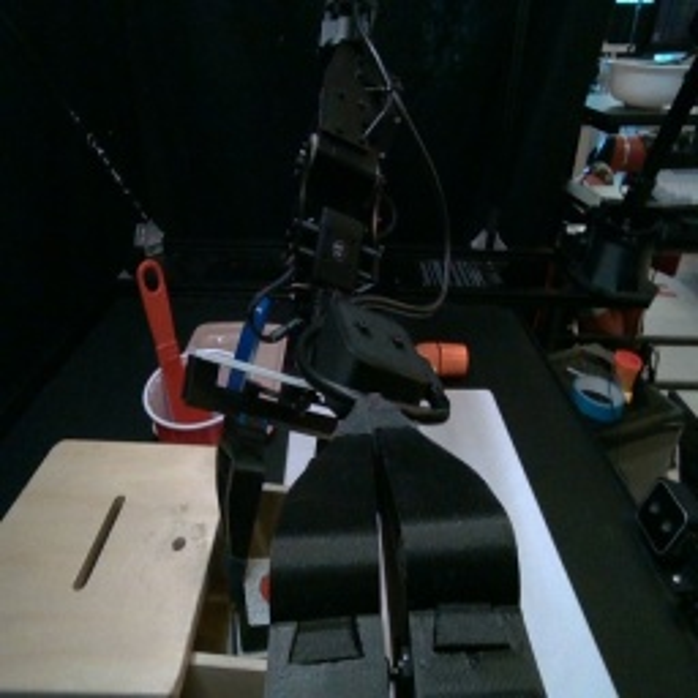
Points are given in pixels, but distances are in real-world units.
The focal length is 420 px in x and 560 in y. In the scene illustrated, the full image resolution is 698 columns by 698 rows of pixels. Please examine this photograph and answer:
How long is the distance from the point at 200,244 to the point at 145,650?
2.398ft

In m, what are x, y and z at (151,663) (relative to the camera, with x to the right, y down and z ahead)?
(-0.100, 0.118, 0.209)

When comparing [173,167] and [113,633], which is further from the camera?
[173,167]

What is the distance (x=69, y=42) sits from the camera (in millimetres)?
620

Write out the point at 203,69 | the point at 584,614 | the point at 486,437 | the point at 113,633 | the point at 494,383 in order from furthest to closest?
the point at 203,69 > the point at 494,383 > the point at 486,437 > the point at 584,614 > the point at 113,633

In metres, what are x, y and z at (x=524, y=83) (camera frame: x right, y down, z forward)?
(0.339, -0.391, 0.812)

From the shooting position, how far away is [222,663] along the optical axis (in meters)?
0.219

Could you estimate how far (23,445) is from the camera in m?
0.468

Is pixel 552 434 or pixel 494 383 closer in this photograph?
pixel 552 434

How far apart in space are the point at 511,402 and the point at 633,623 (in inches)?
9.15

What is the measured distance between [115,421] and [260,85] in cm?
55.5

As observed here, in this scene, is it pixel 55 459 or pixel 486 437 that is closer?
pixel 55 459

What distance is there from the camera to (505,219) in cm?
89.1

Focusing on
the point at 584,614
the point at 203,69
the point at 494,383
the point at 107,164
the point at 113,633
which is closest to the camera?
the point at 113,633

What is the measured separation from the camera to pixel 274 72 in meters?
0.803

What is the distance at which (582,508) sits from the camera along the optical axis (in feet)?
1.370

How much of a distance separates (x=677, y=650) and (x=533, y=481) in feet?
0.496

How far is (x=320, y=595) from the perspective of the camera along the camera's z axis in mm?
65

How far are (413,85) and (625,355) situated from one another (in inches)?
22.80

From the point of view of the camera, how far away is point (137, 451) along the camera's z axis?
311mm

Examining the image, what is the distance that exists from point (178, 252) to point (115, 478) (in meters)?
0.633

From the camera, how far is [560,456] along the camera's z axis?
468mm

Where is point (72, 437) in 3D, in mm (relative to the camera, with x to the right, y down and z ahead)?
(-321, 75, 479)
